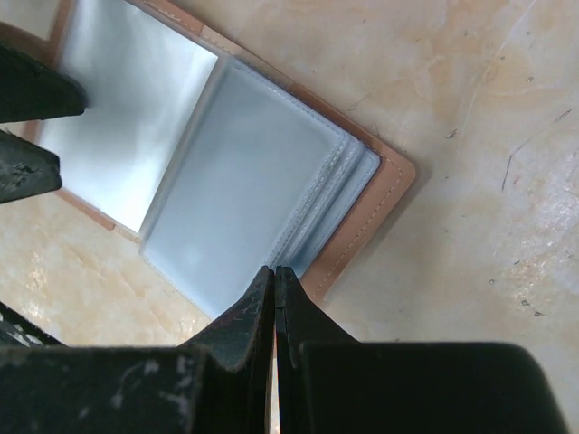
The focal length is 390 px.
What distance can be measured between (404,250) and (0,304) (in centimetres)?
26.7

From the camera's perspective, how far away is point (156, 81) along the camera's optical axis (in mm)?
163

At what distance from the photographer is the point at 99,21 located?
16.8 centimetres

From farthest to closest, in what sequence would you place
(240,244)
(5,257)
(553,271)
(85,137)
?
(5,257), (85,137), (240,244), (553,271)

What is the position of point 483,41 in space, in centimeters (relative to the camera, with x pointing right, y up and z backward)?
(6.3, 5.7, -12.6)

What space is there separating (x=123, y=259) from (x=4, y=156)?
10.4cm

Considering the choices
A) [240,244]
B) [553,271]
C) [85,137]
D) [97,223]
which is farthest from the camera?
[97,223]

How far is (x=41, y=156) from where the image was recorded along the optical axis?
11.6 cm

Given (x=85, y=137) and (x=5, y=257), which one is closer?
(x=85, y=137)

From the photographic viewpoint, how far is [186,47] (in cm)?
15.6

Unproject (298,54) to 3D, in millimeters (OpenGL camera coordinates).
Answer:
(4, 62, -150)

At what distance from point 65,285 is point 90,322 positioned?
1.04 inches

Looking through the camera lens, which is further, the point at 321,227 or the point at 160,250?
the point at 160,250

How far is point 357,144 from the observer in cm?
13.6

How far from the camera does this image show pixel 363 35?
0.139 meters

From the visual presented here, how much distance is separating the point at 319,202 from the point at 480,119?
0.199 feet

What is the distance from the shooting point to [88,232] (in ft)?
0.700

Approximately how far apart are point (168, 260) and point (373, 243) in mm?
89

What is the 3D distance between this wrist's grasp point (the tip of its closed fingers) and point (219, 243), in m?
0.030

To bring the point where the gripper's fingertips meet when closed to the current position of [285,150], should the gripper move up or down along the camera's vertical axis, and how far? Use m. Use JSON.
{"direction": "up", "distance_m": 0.046}

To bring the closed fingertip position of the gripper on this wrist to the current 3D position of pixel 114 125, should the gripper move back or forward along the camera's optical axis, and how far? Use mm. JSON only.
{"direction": "forward", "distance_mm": 25}

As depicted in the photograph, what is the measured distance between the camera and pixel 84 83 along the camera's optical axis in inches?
6.88

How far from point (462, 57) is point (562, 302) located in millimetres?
89

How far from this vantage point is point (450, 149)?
136mm

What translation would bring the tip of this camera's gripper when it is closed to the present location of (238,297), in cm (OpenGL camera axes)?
(-1.7, -1.2, -1.6)

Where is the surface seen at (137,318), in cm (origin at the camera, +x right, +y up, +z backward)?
(-8.3, -5.5, -21.1)

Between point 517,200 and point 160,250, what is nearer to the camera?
point 517,200
